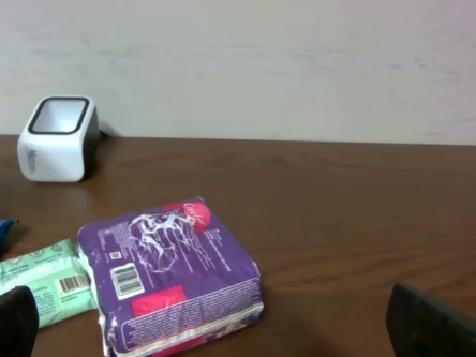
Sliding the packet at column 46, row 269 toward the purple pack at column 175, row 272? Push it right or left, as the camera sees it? right
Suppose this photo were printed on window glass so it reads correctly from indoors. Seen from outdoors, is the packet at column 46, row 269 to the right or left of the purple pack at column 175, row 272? right
